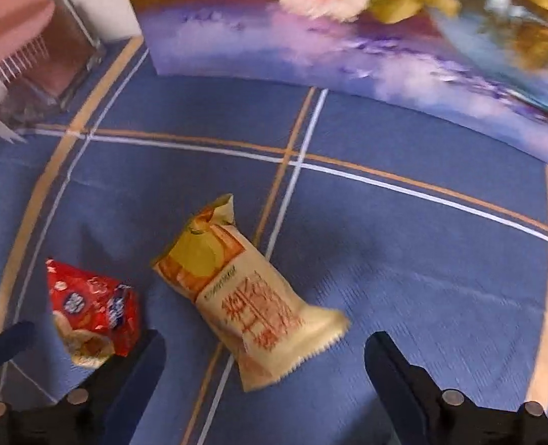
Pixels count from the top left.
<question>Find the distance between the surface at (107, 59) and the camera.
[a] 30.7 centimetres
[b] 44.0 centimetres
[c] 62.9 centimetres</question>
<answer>a</answer>
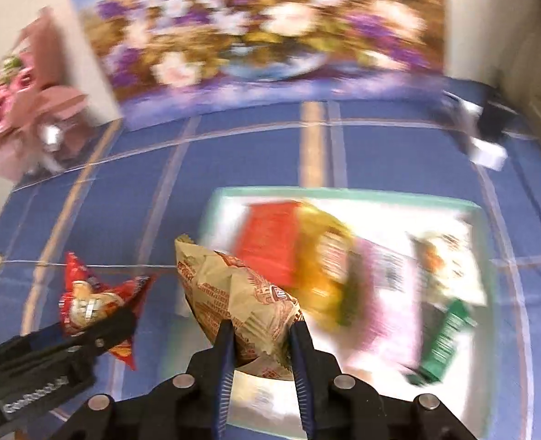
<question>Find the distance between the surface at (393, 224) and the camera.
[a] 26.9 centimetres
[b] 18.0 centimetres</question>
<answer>a</answer>
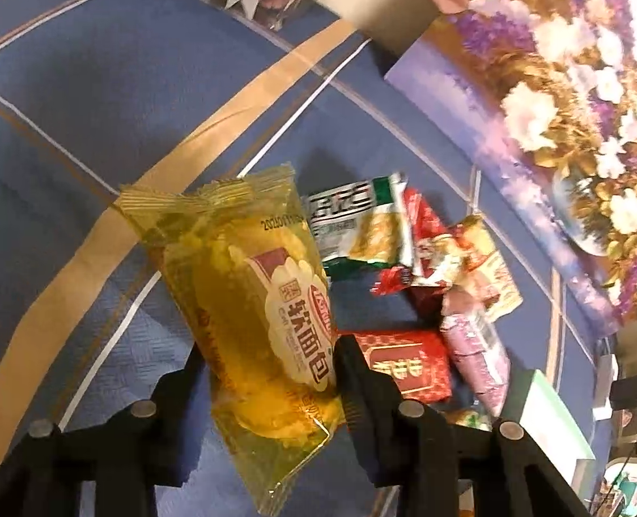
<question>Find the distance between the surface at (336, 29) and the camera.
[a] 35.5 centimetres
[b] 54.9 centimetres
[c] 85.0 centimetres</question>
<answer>a</answer>
